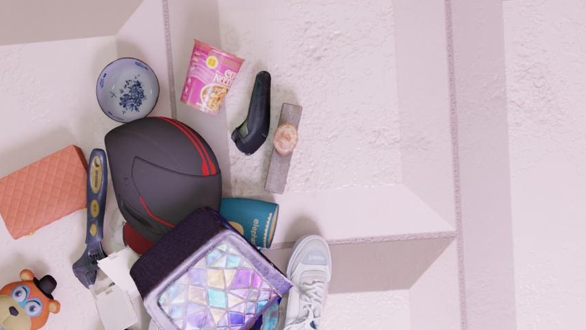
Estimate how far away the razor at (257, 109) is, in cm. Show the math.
Edge pixels: (271, 75), (239, 150)
Physical span across the line of sight ≈ 14.4 cm
Apparent span = √((271 − 239)² + (150 − 75)²) = 82 px
Focal length ≈ 640 px
Depth = focal length × physical span / apparent span = 640 × 14.4 / 82 = 112.4 cm
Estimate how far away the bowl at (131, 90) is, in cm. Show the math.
Edge pixels: (126, 57), (126, 123)
Physical span across the line of sight ≈ 11.8 cm
Apparent span = 123 − 57 = 66 px
Depth = focal length × physical span / apparent span = 640 × 11.8 / 66 = 114.4 cm
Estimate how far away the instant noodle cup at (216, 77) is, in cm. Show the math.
Edge pixels: (219, 49), (194, 108)
Physical span across the line of sight ≈ 11.2 cm
Apparent span = √((219 − 194)² + (108 − 49)²) = 64 px
Depth = focal length × physical span / apparent span = 640 × 11.2 / 64 = 112.0 cm
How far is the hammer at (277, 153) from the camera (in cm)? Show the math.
Edge pixels: (294, 104), (271, 192)
Physical span across the line of sight ≈ 14.4 cm
Apparent span = √((294 − 271)² + (192 − 104)²) = 91 px
Depth = focal length × physical span / apparent span = 640 × 14.4 / 91 = 101.3 cm
